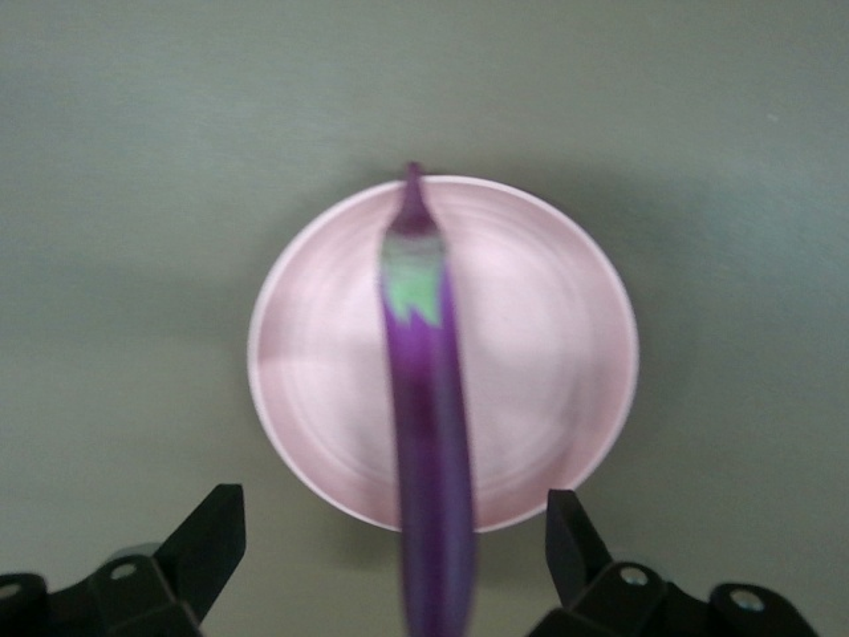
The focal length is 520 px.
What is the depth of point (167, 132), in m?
0.259
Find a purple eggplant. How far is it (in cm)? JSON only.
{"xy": [434, 474], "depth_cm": 24.6}
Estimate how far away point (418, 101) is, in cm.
25.4
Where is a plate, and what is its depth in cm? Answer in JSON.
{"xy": [547, 337], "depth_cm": 27.9}
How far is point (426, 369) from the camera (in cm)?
23.9
